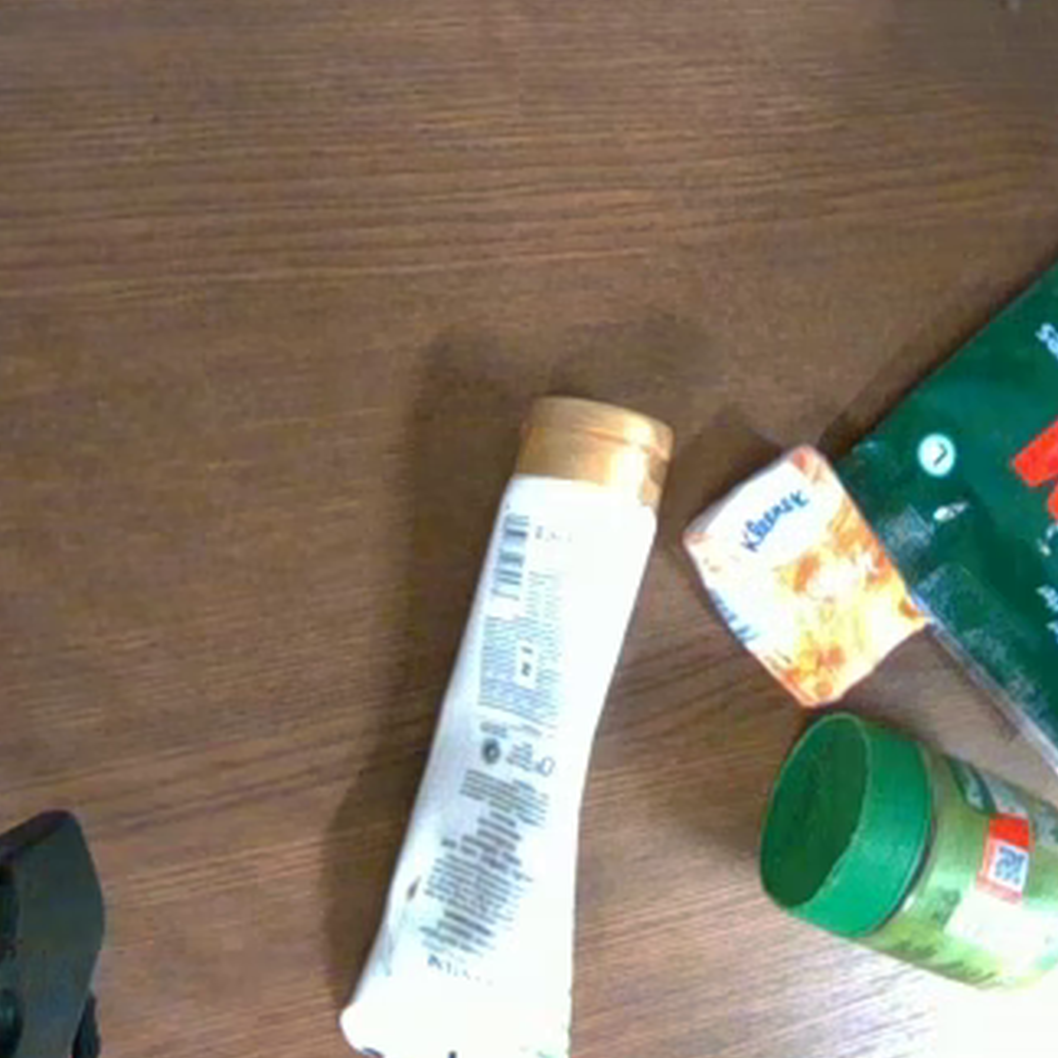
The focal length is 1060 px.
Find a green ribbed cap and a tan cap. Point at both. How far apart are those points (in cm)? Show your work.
Green ribbed cap: at (844, 834), depth: about 31.6 cm
Tan cap: at (592, 442), depth: about 32.2 cm
Gap in the image plane: about 13.9 cm
Depth gap = 32.2 - 31.6 = 0.6 cm
Distance = sqrt(gap in the image plane^2 + depth gap^2) = sqrt(13.9^2 + 0.6^2) = 13.9 cm
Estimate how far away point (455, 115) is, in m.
0.367
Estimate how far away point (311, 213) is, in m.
0.352
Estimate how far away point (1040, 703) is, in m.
0.387
